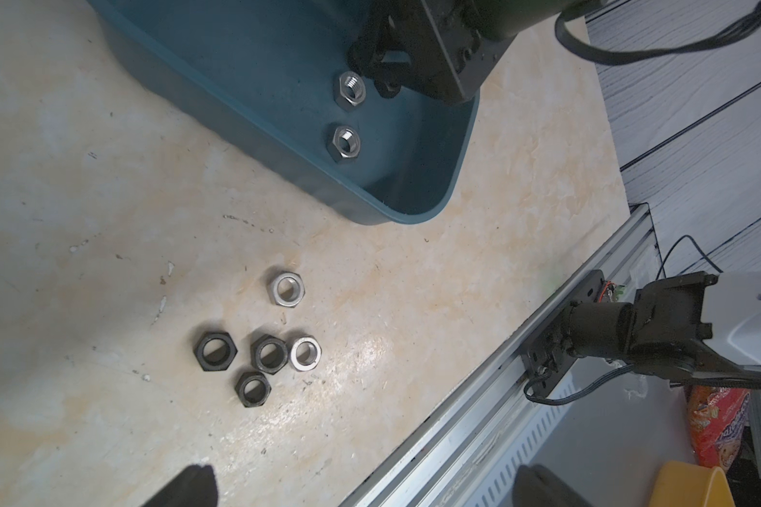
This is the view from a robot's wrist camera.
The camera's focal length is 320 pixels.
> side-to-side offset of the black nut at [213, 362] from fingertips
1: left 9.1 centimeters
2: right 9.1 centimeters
1
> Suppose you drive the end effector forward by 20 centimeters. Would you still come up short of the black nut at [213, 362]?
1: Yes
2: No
2
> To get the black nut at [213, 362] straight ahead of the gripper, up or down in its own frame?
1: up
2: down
2
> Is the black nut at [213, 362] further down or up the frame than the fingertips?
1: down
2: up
2
